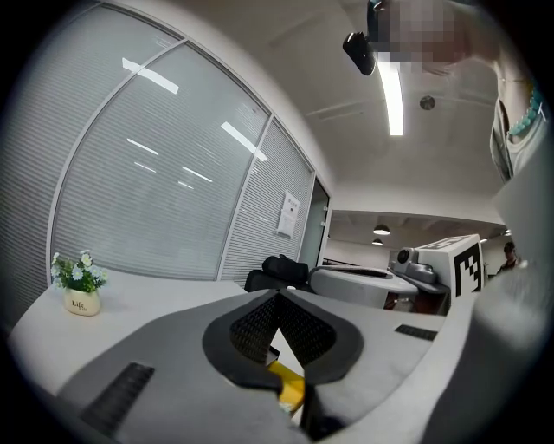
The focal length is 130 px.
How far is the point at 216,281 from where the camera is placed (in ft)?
2.929

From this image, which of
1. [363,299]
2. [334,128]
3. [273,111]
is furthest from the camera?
[334,128]

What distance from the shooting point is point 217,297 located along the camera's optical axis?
654mm

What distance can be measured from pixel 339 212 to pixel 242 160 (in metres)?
2.520

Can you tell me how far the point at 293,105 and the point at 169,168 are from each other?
1821 mm

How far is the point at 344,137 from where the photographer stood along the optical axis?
2457 mm

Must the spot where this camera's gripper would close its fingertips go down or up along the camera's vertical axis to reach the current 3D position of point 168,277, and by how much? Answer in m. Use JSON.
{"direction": "down", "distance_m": 0.288}

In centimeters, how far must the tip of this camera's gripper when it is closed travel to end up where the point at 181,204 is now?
87.2

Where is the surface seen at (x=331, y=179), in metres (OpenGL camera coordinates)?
(1.140, 0.946, -2.614)

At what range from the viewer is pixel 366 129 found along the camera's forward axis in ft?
6.688

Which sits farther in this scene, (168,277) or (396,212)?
(396,212)

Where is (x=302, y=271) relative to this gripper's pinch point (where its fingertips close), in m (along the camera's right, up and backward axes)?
(0.175, -0.312, -0.825)

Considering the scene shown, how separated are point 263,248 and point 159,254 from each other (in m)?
0.893

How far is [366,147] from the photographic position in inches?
98.56

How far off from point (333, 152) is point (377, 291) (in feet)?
11.146

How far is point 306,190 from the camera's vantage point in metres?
1.910

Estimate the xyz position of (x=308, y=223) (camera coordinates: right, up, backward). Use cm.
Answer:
(63.4, -0.5, -266.3)

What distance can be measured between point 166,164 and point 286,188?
1210 millimetres

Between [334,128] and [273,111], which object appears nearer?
[273,111]

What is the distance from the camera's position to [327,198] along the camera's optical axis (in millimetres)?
2781

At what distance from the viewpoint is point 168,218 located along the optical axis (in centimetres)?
65.0

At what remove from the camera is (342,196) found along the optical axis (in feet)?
9.049

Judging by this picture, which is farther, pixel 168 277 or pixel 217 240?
pixel 217 240

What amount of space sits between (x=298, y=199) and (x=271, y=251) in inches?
31.20

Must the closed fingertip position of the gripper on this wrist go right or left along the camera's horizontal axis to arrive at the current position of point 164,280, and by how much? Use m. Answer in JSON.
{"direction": "left", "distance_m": 0.679}

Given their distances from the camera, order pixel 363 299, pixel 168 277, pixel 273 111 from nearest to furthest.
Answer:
pixel 363 299
pixel 168 277
pixel 273 111

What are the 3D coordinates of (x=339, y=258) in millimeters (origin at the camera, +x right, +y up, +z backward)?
(2740, -1590, -5378)
